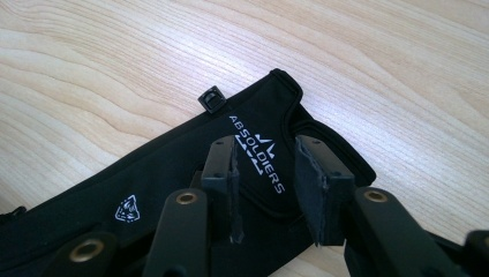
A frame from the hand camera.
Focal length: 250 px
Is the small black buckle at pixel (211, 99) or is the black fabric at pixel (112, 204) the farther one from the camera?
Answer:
That would be the small black buckle.
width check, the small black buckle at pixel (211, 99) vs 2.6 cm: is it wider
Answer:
No
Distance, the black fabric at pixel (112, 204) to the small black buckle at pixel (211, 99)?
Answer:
~8.2 cm
